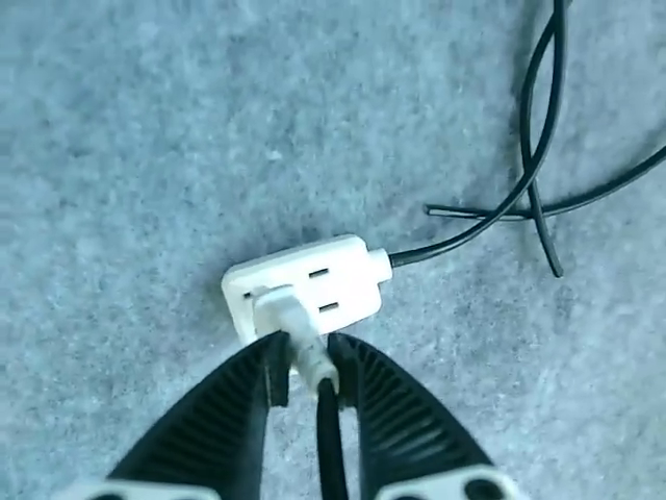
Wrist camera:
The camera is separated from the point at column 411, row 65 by 5.1 in.
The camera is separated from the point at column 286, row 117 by 5.1 in.
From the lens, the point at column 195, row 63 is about 4.8 in away.
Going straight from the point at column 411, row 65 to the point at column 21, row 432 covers 6.6 in.
